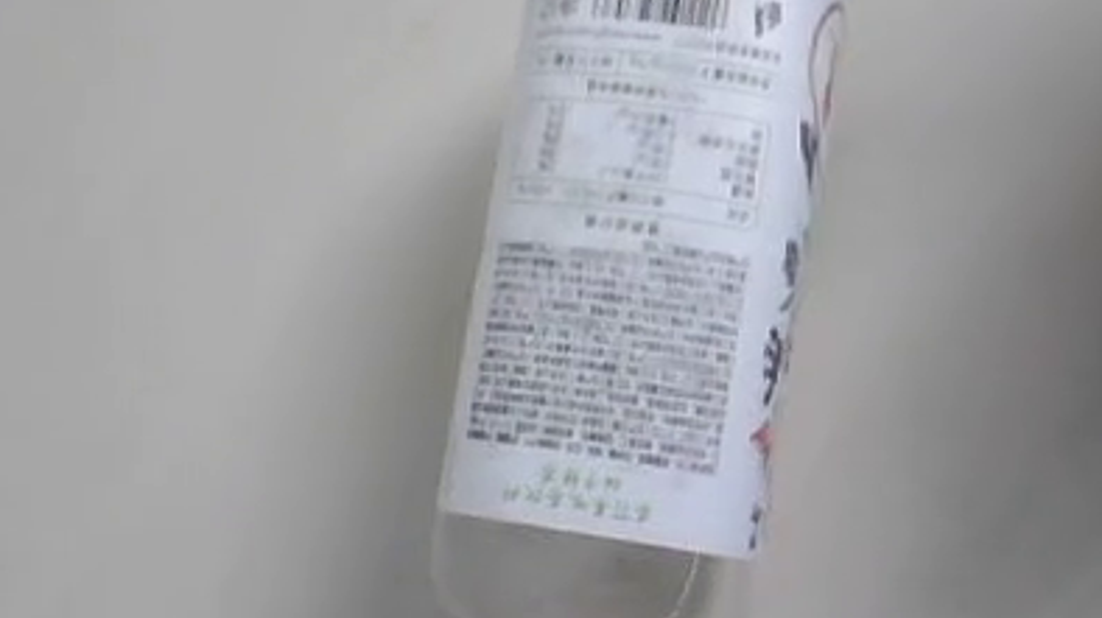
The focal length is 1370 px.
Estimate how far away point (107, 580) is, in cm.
31.7
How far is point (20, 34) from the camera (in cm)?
33.6
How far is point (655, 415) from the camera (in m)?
0.240
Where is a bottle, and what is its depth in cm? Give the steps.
Position in the image: (630, 342)
Edge pixels: (470, 321), (785, 371)
Apparent size = sqrt((785 - 470)^2 + (371 - 321)^2) = 319 px
Physical size ≈ 5.8 cm
Distance = focal length * physical size / apparent size = 1370 * 5.8 / 319 = 24.9 cm
